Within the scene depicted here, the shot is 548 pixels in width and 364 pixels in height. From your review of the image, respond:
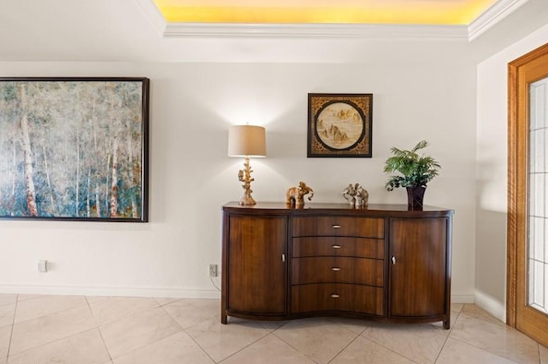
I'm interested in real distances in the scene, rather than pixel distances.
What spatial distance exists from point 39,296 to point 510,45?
190 inches

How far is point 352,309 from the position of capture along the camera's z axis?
81.7 inches

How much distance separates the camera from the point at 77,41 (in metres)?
2.25

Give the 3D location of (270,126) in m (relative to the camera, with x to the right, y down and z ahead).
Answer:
(-0.03, -0.55, 2.60)

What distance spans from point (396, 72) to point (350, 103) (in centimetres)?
54

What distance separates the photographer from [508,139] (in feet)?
7.19

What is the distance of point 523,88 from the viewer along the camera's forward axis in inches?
82.0

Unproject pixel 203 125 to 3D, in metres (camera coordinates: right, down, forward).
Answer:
(-0.70, -0.56, 2.61)

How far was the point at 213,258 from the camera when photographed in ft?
8.55

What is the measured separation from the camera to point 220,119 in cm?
261

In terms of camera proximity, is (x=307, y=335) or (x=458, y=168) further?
(x=458, y=168)

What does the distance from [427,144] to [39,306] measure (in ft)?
12.8

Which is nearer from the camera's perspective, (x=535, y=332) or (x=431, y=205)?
(x=535, y=332)

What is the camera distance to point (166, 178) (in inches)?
103

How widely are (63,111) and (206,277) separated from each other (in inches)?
84.9

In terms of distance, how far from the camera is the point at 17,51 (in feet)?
8.04

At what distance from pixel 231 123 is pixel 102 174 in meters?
1.35

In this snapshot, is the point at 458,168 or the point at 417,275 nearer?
the point at 417,275

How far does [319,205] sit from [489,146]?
165 centimetres

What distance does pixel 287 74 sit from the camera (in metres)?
2.59

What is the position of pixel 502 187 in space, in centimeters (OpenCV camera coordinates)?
(195, 5, 225)
